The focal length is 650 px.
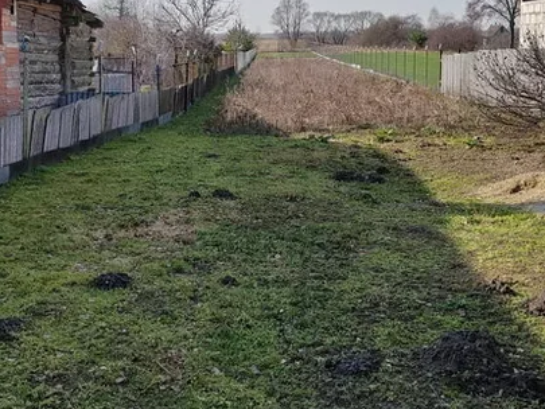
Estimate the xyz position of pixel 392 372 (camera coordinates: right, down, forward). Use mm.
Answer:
(665, 917, 3724)

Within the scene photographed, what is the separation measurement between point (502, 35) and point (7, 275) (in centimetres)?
4443

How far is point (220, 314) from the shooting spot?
4.58 meters

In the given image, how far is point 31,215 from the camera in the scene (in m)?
7.35

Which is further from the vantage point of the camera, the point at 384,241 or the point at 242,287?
the point at 384,241

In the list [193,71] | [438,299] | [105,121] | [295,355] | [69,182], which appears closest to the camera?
[295,355]

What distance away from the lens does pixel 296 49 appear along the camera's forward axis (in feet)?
254

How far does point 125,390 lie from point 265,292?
1.60 metres

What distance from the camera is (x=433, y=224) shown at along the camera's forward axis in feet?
22.7

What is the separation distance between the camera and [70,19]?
1552 cm

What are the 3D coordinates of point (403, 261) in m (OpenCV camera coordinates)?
(1.12, 0.48, 5.67)

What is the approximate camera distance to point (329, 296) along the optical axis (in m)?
4.89

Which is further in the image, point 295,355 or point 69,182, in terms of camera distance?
point 69,182

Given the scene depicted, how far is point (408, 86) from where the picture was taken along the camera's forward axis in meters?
20.1

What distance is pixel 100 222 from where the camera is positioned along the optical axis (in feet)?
23.4

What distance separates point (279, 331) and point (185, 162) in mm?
6906

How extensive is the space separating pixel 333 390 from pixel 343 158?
27.0ft

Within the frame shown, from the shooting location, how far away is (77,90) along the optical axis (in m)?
16.3

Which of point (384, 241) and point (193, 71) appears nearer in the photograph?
point (384, 241)

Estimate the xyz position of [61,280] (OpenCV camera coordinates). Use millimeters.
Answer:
(-1655, 583, 5282)

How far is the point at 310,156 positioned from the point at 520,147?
12.3 ft

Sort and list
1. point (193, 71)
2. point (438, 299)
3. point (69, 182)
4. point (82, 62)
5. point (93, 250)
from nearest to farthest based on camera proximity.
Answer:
1. point (438, 299)
2. point (93, 250)
3. point (69, 182)
4. point (82, 62)
5. point (193, 71)

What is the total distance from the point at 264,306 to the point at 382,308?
0.83m
